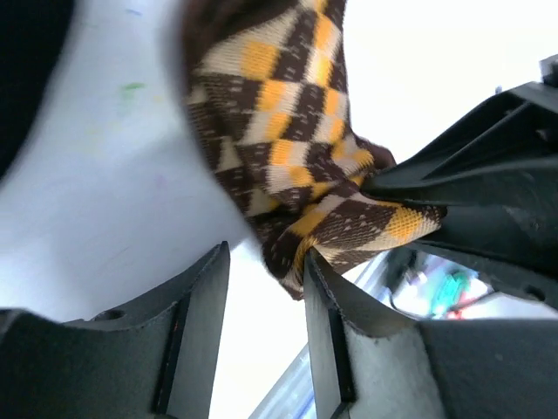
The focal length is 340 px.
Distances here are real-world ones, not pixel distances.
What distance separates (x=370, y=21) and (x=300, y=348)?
220 millimetres

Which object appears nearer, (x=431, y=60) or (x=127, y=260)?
(x=127, y=260)

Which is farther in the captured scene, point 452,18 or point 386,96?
point 452,18

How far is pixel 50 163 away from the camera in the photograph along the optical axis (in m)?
0.089

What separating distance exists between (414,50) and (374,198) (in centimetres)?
13.7

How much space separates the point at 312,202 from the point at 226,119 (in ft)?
0.198

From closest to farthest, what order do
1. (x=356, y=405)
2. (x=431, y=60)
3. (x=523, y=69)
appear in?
1. (x=356, y=405)
2. (x=431, y=60)
3. (x=523, y=69)

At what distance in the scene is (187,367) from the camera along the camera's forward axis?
0.086 metres

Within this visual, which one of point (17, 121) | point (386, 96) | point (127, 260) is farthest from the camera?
point (386, 96)

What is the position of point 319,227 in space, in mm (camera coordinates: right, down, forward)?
(18, 7, 146)

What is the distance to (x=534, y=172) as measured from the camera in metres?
0.103

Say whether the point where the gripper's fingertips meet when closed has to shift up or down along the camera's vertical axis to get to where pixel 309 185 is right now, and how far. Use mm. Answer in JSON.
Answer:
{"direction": "up", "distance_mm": 30}

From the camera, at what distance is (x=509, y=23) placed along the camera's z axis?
1.353ft

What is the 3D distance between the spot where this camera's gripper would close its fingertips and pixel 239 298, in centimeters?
4.0

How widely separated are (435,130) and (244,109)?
27.4 cm

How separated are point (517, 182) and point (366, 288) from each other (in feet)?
0.752

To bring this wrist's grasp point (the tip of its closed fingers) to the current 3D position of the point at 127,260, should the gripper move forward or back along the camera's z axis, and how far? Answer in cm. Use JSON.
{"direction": "back", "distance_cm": 3.2}

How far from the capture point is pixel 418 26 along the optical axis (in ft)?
0.752

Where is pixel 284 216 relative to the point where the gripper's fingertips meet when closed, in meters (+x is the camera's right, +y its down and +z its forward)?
(0.009, -0.015, 0.010)

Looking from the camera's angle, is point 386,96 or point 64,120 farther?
point 386,96

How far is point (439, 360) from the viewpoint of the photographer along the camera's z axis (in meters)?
0.032

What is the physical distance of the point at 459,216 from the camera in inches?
6.47

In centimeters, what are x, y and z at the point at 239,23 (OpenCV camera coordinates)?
(-1.2, -6.0, 10.7)

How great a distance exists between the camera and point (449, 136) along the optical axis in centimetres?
16.2

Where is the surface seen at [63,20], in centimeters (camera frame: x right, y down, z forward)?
(-5.2, -4.6, 8.1)

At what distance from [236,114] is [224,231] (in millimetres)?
53

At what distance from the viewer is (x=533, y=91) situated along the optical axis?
13.7 cm
